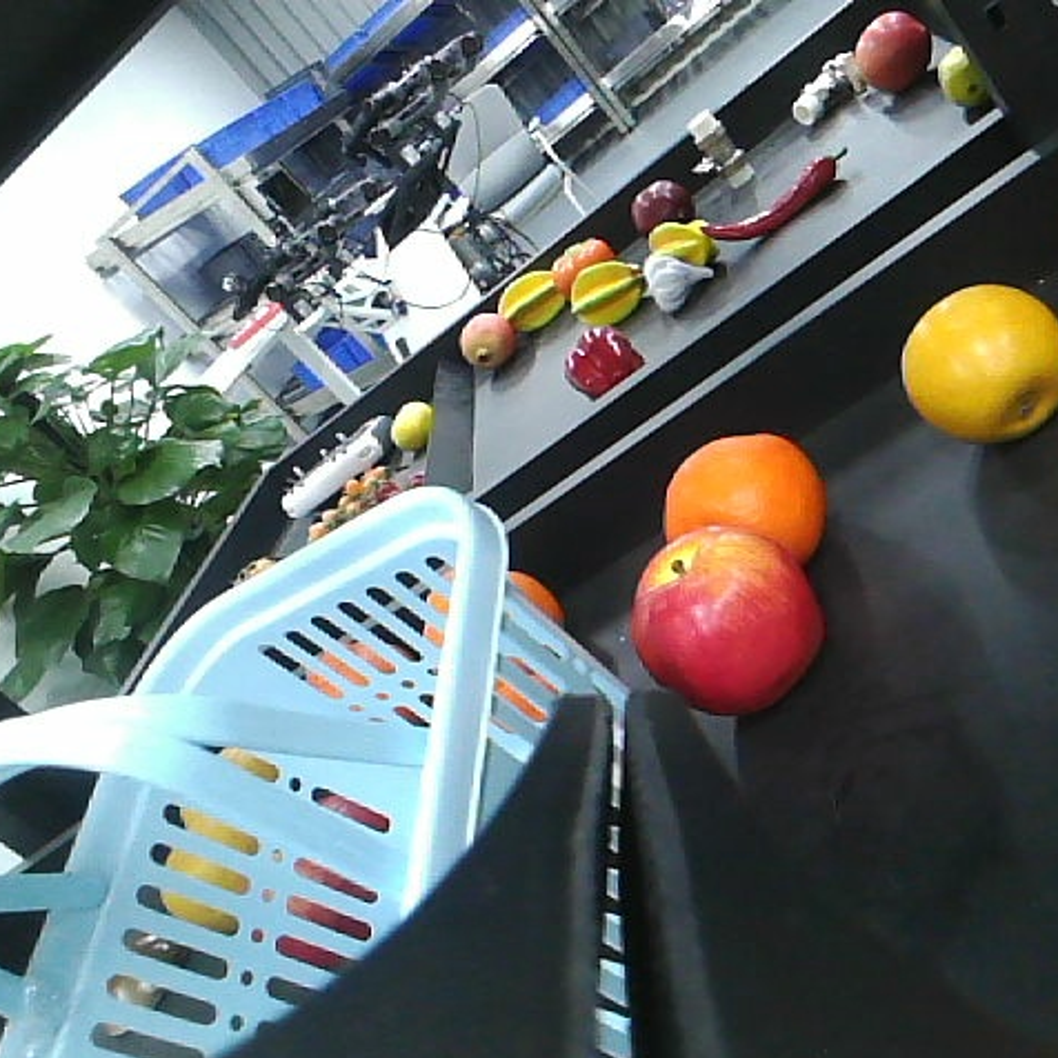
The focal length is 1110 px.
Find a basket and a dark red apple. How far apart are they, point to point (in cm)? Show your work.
Basket: at (370, 654), depth: about 47.3 cm
Dark red apple: at (730, 623), depth: about 52.0 cm
Difference in the image plane: about 15.8 cm
Depth difference = 52.0 - 47.3 = 4.7 cm
Distance = sqrt(difference in the image plane^2 + depth difference^2) = sqrt(15.8^2 + 4.7^2) = 16.5 cm
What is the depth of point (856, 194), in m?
1.05
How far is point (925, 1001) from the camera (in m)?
0.07
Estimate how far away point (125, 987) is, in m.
0.40
